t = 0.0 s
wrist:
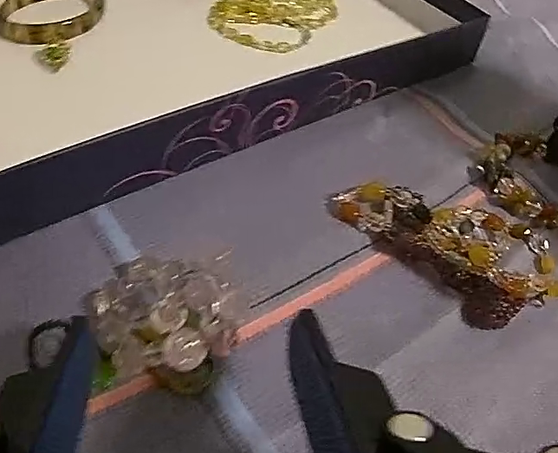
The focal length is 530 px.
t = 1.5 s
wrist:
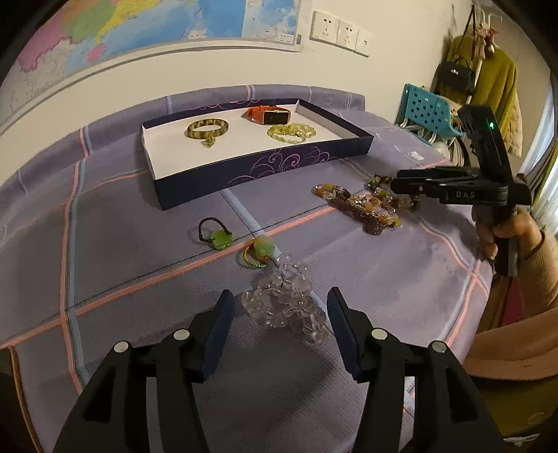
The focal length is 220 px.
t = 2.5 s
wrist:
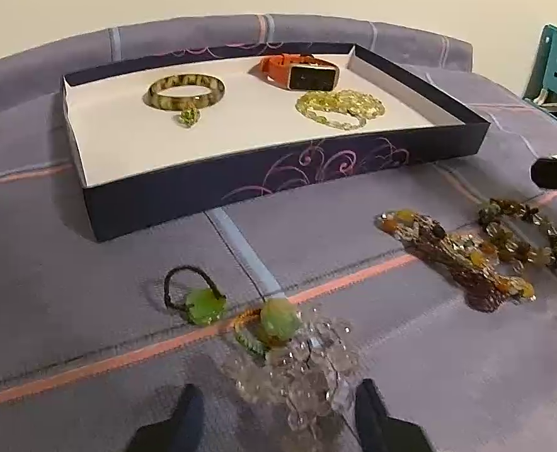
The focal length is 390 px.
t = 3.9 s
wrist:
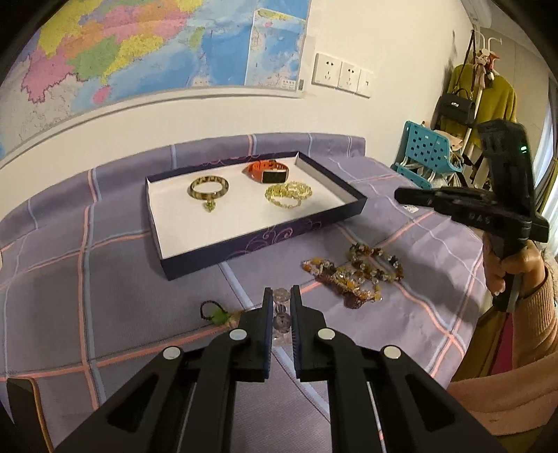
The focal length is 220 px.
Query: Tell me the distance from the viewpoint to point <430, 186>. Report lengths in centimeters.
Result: 73.1 centimeters
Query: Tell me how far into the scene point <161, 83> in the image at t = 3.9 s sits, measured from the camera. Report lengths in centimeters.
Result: 25.6 centimeters
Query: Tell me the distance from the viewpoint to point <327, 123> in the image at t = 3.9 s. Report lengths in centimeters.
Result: 52.3 centimeters
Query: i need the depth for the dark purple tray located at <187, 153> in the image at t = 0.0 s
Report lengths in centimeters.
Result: 19.1 centimeters
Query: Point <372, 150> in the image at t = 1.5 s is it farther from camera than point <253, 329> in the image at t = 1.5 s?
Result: yes
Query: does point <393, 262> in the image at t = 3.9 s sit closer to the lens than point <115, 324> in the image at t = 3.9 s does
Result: no
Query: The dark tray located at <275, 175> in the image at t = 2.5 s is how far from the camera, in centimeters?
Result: 20.4 centimeters
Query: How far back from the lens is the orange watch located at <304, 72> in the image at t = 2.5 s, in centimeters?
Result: 32.0 centimeters
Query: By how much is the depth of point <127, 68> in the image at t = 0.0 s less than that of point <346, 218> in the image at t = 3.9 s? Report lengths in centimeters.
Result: 7.6 centimeters
